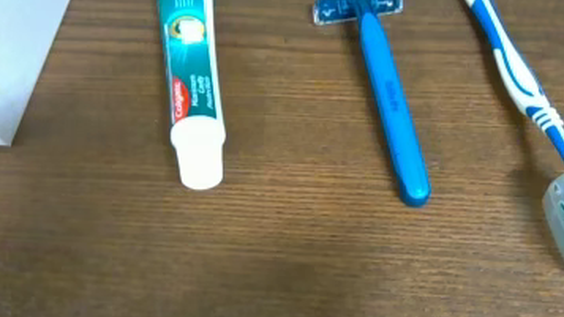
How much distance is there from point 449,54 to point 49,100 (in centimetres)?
18.9

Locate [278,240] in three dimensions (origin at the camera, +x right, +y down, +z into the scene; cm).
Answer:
(-0.1, 3.2, 20.0)

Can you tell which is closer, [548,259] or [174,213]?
[548,259]

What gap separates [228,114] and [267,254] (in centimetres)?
7.0

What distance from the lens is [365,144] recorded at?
21.8 centimetres

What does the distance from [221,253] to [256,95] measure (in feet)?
0.253

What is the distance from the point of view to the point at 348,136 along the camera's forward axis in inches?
8.71

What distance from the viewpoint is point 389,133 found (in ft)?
0.685

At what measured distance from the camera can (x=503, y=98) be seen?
8.82 inches

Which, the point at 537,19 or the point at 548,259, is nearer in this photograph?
the point at 548,259

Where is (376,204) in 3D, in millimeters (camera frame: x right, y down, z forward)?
(38, 18, 203)

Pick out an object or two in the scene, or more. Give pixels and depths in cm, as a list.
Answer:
- bench (283,303): 18.6 cm

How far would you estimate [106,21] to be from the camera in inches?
10.71

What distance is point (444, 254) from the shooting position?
190mm

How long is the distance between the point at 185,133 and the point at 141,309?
0.069 meters

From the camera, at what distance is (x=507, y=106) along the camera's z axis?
222 mm

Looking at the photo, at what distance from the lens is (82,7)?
0.279 metres

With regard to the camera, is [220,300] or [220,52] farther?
[220,52]
